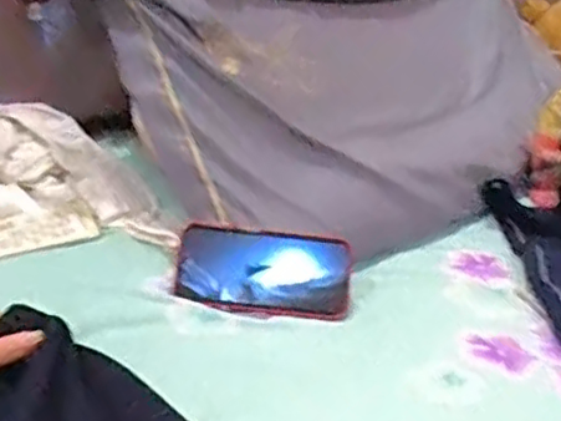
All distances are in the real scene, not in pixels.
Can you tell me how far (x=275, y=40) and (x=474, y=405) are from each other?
1.558 ft

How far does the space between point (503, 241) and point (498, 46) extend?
1.172ft

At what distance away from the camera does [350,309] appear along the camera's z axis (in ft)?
2.352

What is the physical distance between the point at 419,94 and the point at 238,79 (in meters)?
0.267

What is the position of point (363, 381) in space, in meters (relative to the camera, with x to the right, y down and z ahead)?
(0.068, 0.140, 0.633)

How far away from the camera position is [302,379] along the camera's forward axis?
2.079 feet

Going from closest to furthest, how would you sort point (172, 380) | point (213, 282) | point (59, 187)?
point (172, 380) → point (213, 282) → point (59, 187)

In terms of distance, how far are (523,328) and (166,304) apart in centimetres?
32.6

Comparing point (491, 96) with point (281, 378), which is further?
point (491, 96)

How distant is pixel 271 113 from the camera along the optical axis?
0.859 meters

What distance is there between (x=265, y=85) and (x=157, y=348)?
33.0 cm

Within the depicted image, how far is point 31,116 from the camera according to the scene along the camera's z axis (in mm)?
859

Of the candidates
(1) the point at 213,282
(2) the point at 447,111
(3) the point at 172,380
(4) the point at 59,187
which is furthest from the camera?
(2) the point at 447,111

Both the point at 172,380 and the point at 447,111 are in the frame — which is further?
the point at 447,111

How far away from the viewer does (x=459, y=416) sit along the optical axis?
23.69 inches

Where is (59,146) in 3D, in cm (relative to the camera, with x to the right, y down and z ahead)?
(-24.5, -7.1, 87.0)

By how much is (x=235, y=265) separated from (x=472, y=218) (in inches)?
11.82

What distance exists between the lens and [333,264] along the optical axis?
2.395 feet

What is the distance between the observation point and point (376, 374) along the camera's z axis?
63.8 centimetres

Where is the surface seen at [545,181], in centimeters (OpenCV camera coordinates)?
(32.5, -3.6, 92.9)

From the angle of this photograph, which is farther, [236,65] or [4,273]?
[236,65]

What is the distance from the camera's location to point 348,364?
64.8 cm

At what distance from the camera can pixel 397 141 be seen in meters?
0.927
